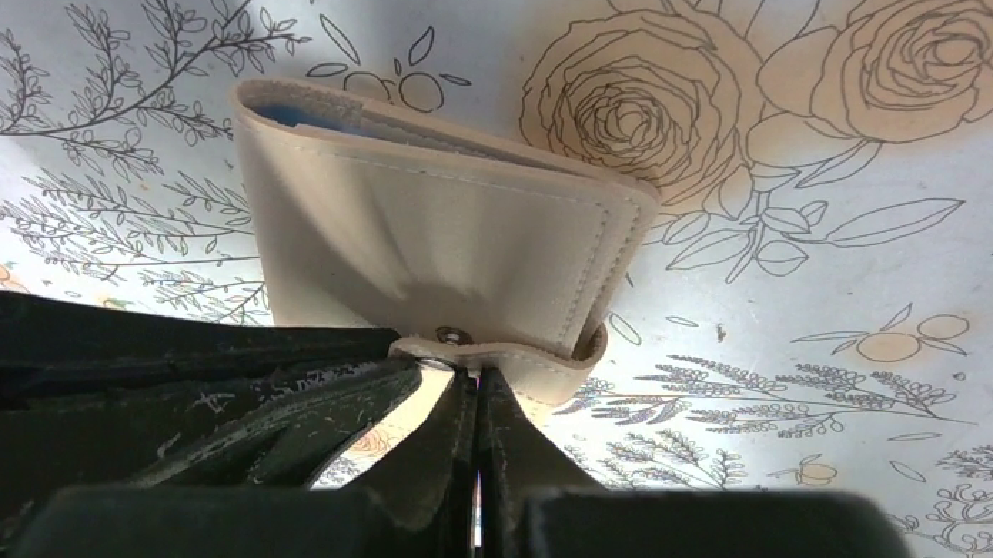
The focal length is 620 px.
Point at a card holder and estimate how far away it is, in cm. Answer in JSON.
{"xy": [444, 234], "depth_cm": 11.7}
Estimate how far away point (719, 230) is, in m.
0.12
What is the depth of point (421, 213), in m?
0.11
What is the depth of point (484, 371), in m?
0.14
